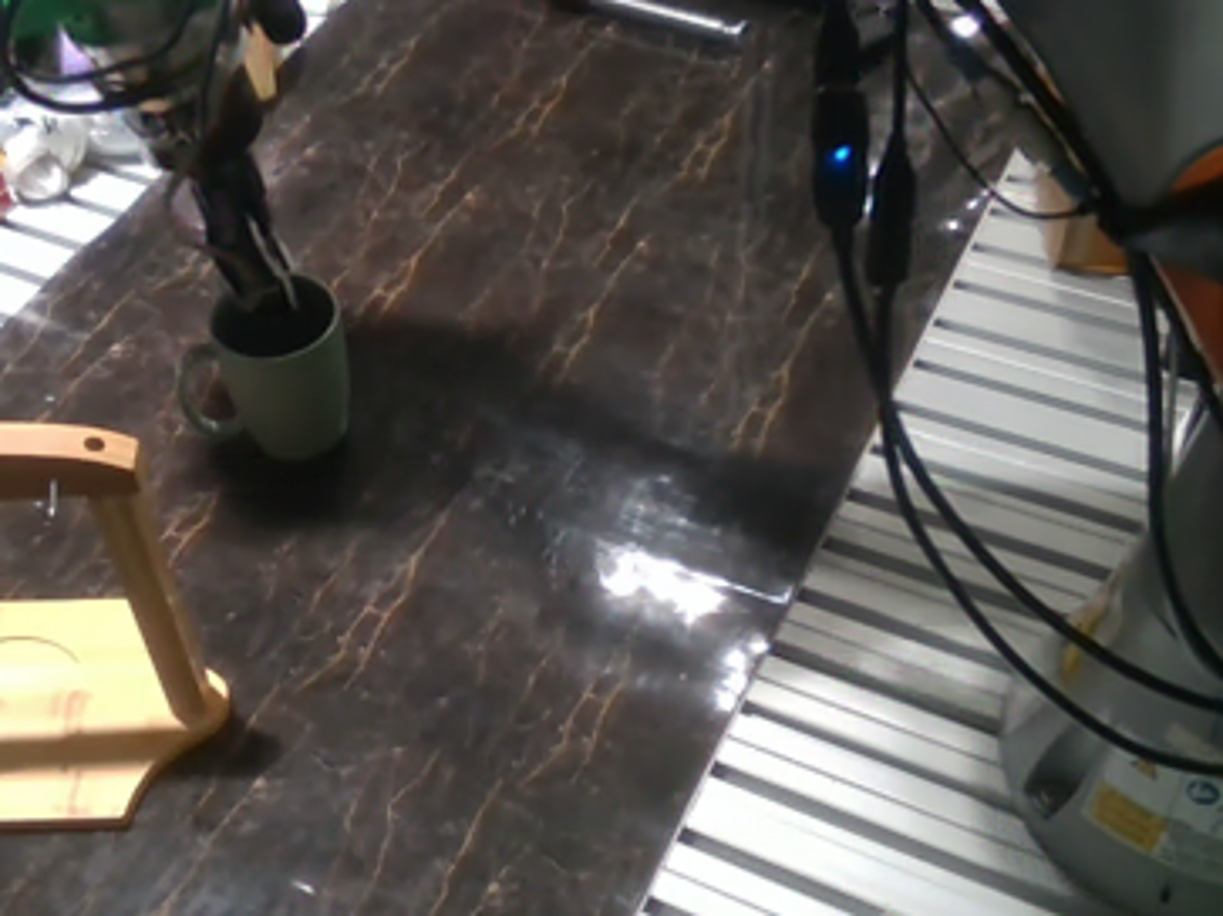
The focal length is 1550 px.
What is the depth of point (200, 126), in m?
0.844
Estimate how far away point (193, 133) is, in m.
0.846
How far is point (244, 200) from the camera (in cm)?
89.6
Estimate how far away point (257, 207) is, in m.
0.906
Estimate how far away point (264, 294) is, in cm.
94.5
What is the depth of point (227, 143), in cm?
85.8
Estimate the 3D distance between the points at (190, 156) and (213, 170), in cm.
1.5
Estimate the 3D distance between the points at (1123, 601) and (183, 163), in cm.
54.1
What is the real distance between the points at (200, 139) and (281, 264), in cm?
15.2
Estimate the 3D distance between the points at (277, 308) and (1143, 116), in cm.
57.7
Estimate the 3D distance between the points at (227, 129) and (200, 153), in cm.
2.0
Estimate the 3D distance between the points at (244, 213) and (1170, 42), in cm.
55.6
